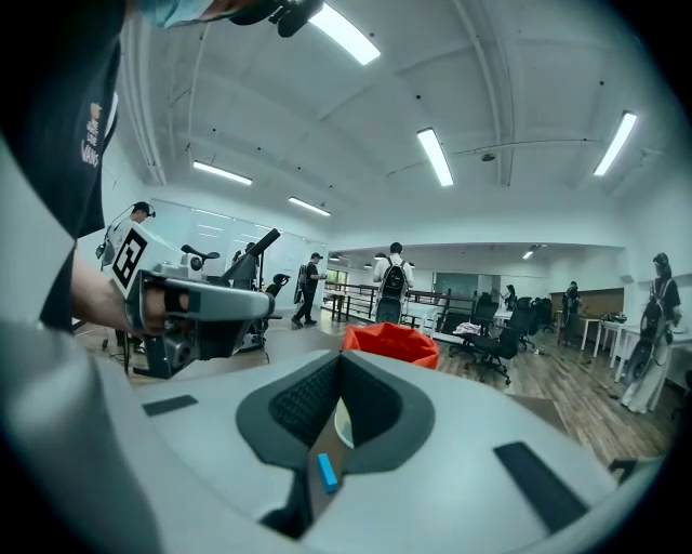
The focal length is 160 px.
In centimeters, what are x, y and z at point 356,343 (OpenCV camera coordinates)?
(2.3, 13.8, 29.9)

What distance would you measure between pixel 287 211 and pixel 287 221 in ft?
1.041

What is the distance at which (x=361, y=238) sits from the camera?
5014 millimetres

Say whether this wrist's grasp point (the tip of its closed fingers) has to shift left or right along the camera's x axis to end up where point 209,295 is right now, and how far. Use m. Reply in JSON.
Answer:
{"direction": "left", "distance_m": 0.112}

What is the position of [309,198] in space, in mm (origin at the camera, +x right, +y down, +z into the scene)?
(-1097, -2351, 4887)

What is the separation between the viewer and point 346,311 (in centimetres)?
455.3

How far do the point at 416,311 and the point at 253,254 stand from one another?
260.5 cm

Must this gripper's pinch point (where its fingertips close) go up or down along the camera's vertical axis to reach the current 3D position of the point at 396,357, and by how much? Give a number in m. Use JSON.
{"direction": "down", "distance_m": 0.156}

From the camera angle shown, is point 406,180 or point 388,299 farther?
point 406,180

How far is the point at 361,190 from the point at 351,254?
232.5 cm

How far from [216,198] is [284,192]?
2.033 meters

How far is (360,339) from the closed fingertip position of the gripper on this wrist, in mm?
260

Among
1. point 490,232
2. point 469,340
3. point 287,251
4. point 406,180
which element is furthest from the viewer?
point 287,251

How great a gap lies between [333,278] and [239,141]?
4939 millimetres

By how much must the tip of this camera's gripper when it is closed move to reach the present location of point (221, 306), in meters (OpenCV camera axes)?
(-0.101, -0.023, 0.016)

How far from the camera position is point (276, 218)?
4610 millimetres

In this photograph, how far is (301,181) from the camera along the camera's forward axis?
12.795ft

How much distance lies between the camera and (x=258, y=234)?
4.275 m

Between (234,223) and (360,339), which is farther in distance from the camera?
(234,223)

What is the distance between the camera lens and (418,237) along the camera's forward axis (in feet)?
12.273

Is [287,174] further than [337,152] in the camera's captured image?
Yes

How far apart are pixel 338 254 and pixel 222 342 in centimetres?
592.0

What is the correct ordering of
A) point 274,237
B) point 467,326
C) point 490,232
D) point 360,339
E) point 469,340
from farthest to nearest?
point 490,232 > point 467,326 > point 469,340 > point 274,237 > point 360,339

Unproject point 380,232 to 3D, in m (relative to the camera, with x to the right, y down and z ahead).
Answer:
(1.029, -1.153, 4.547)

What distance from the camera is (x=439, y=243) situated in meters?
3.388

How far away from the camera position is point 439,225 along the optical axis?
133.63 inches

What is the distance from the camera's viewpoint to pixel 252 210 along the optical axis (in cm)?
409.9
